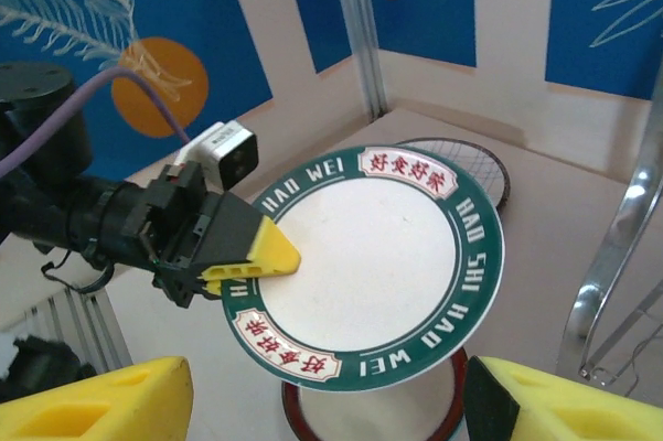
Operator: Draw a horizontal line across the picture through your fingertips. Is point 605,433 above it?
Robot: no
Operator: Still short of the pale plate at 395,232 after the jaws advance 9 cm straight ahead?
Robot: yes
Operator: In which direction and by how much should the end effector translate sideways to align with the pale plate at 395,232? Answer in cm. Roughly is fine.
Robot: right: 4 cm
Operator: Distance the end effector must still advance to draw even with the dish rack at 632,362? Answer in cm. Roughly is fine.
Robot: 24 cm
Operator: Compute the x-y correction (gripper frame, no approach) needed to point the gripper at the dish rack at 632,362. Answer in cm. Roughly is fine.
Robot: right: 29 cm and down: 23 cm
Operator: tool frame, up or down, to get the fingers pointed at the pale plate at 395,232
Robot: down
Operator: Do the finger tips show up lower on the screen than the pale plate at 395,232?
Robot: yes
